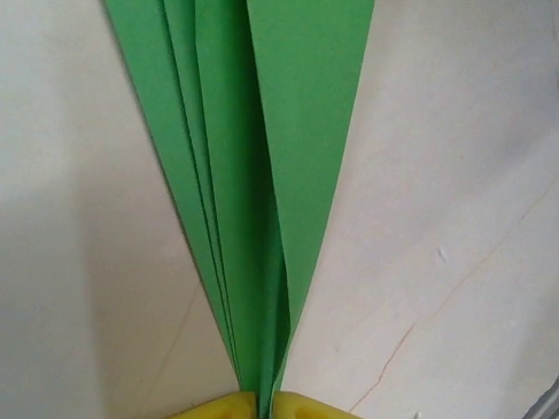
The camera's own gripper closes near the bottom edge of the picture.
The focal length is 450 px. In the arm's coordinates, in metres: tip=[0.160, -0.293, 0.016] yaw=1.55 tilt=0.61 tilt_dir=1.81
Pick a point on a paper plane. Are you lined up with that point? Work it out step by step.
Paper plane: pixel (254, 145)
Going straight down, the gripper lands at: (256, 410)
Offset right in the picture ≈ -0.003 m
Offset up in the picture ≈ 0.055 m
Picture right, in the arm's axes = (cos(yaw), sin(yaw)) = (cos(1.55), sin(1.55)) = (0.021, 1.000)
Picture up, in the arm's axes = (-sin(yaw), cos(yaw)) = (-1.000, 0.021)
Move = offset right × picture right + offset up × picture up = -0.003 × (0.021, 1.000) + 0.055 × (-1.000, 0.021) = (-0.055, -0.002) m
Goal = tip + move = (0.160, -0.293) + (-0.055, -0.002) = (0.105, -0.295) m
Length of the move = √((-0.055)² + (-0.002)²) = 0.055 m
Lined up (within 0.02 m)? 0.055 ≥ 0.02, so no
